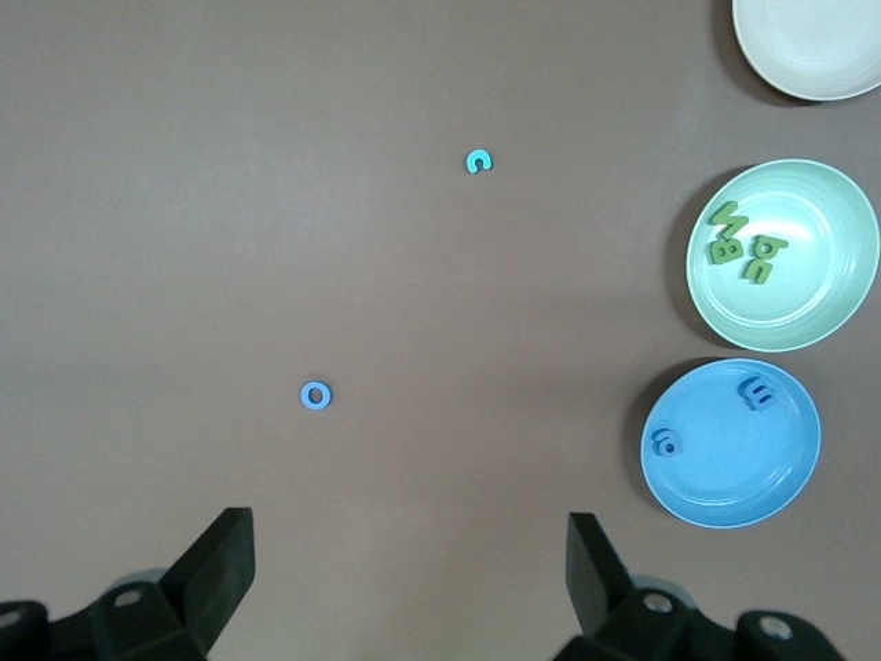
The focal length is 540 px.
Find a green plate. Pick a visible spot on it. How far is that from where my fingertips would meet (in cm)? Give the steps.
Where the fingertips would meet: pixel (411, 538), depth ≈ 16.4 cm
Green plate: pixel (781, 260), depth ≈ 56.7 cm
Ahead = object depth − fingertip depth = 56.7 − 16.4 = 40.3 cm
Right of the fingertips ≈ 37.1 cm
Down from the fingertips ≈ -14.3 cm
Total distance = √(ahead² + right² + down²) = √(40.3² + 37.1² + (-14.3)²) = 56.6 cm
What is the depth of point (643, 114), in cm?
54.8
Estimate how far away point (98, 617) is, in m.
0.103
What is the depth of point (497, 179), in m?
0.561
